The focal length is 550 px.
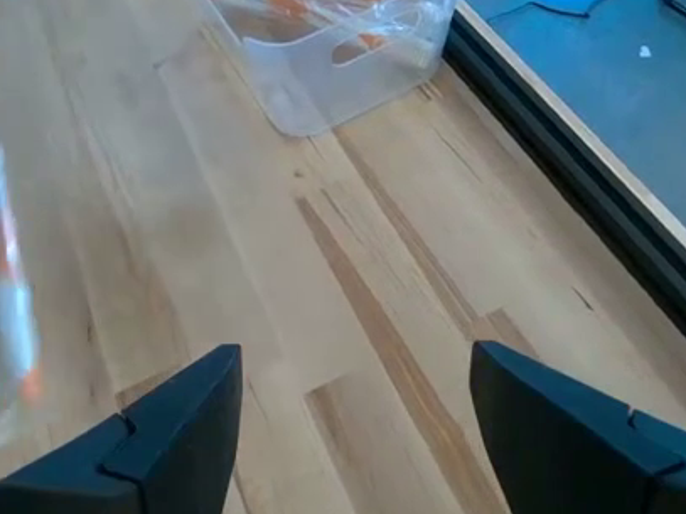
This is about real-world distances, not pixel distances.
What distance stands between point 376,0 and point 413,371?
223mm

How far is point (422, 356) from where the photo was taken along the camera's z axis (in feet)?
0.922

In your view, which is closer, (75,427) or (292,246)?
(75,427)

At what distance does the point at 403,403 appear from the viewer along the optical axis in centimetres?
26.9

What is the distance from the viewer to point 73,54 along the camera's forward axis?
0.414m

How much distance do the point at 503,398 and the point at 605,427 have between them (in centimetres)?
2.3

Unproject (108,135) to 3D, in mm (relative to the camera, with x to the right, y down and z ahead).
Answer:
(-163, -84, 370)

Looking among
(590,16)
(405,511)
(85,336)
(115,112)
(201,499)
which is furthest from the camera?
(590,16)

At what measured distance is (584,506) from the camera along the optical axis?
0.071 m

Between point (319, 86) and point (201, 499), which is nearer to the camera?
point (201, 499)

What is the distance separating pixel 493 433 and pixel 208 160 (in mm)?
297

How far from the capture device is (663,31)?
5.165 ft

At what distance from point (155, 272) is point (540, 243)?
8.65 inches

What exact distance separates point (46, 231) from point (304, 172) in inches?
6.56

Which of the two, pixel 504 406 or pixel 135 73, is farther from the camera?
pixel 135 73

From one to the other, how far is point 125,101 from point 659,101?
4.833ft

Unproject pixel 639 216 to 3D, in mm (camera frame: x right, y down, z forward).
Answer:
(159, -22, 301)

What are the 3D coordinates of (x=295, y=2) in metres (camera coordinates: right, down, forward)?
(-0.032, -0.172, 0.368)

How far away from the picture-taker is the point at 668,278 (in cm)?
28.3

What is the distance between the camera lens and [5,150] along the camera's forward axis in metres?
0.368

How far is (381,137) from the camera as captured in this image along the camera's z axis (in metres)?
0.355

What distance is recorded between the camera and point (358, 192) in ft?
1.095

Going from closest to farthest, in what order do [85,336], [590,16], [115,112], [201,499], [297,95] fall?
1. [201,499]
2. [85,336]
3. [297,95]
4. [115,112]
5. [590,16]
